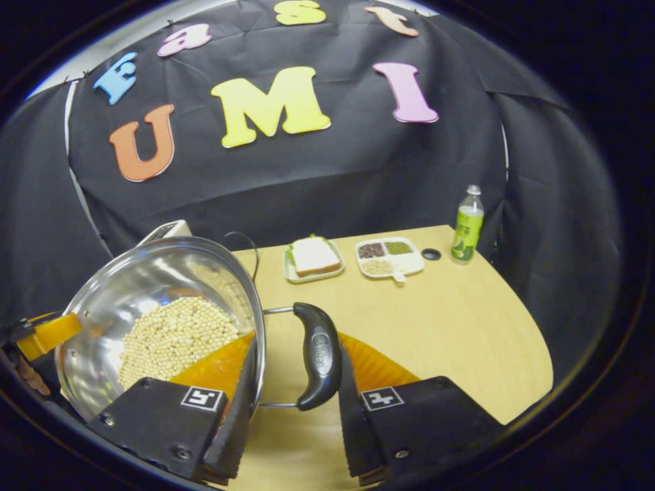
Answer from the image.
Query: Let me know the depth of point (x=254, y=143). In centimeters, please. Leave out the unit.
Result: 61.3
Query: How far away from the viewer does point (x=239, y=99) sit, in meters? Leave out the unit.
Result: 0.526
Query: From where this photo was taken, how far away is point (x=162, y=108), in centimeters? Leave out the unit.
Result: 44.8
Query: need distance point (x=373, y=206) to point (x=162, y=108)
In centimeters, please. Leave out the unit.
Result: 88.2
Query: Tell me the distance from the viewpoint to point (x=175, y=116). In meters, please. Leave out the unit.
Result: 0.486
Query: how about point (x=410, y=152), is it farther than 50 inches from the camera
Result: No
